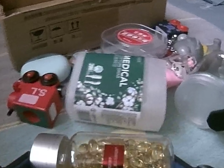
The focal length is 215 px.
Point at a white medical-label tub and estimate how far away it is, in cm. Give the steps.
Pixel: (116, 92)
Edge pixels: (66, 86), (166, 96)
Span in the image = sqrt((166 - 66)^2 + (96 - 86)^2) = 100 px
True span ≈ 8.3 cm
Depth = focal length * true span / span in the image = 215 * 8.3 / 100 = 17.8 cm
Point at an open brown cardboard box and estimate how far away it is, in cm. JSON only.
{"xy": [85, 8], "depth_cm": 24.8}
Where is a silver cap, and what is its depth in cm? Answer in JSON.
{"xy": [48, 160], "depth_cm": 12.3}
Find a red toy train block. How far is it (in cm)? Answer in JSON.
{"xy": [35, 100], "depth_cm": 18.4}
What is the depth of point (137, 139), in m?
0.138
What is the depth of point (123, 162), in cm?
12.4
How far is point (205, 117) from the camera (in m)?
0.185
